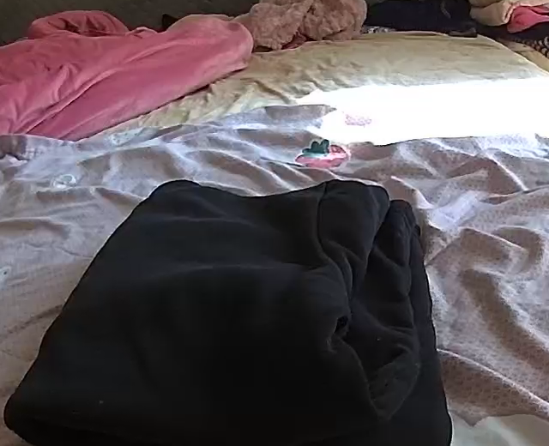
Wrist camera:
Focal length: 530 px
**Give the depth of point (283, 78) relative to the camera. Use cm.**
115.3 centimeters

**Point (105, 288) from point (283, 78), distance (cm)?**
95.9 centimeters

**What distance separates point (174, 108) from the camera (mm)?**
1032 millimeters

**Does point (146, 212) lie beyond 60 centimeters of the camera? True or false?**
False

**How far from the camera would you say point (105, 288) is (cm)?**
27.1 centimeters

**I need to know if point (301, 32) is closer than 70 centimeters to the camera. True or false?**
False

